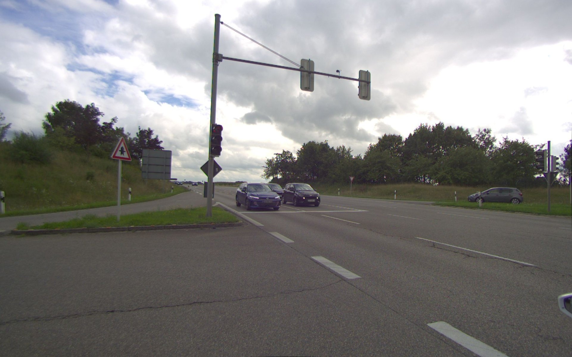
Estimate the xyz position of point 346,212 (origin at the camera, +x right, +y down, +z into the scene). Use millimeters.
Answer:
(2903, 1503, 14558)

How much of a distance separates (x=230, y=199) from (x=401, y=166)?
35.7m

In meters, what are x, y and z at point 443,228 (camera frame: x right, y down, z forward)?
(5.13, 1.52, 9.71)

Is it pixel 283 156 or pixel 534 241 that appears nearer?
pixel 534 241

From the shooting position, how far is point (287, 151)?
76.5m

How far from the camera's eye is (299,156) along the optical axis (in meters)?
64.5

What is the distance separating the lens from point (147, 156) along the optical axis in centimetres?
4015

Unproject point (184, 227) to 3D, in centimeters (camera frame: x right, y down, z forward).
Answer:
(-328, 143, 927)

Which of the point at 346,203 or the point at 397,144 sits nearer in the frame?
the point at 346,203

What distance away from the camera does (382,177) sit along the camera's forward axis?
6029 centimetres

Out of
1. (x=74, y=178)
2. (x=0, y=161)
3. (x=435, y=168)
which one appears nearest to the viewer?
(x=0, y=161)

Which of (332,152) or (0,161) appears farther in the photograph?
(332,152)

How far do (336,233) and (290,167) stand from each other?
2533 inches

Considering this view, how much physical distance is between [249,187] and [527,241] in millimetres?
13413

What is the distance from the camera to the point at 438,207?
18.4m

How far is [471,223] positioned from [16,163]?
90.4 ft

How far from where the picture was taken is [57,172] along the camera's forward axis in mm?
22368

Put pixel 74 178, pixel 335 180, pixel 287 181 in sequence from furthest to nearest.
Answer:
pixel 287 181 → pixel 335 180 → pixel 74 178

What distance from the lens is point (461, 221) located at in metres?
11.5

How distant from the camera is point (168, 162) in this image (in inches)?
1615

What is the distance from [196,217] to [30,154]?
66.2 feet

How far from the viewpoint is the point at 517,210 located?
16.7 meters

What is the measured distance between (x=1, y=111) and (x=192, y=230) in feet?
108
